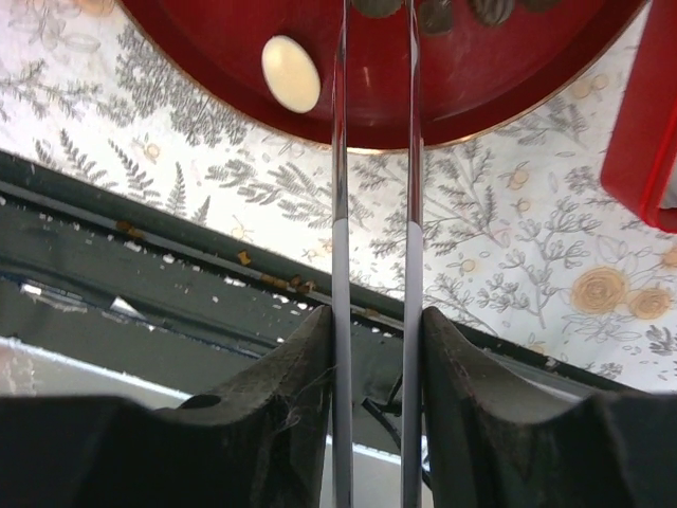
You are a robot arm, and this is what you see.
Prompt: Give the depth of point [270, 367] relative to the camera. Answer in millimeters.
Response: I'd estimate 94 mm.

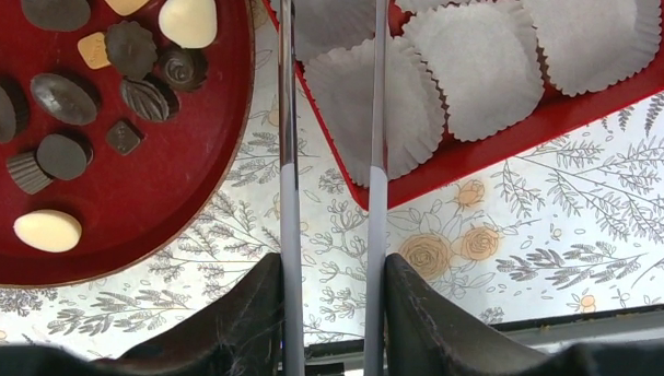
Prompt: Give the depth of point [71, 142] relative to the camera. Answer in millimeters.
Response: I'd estimate 282 mm.

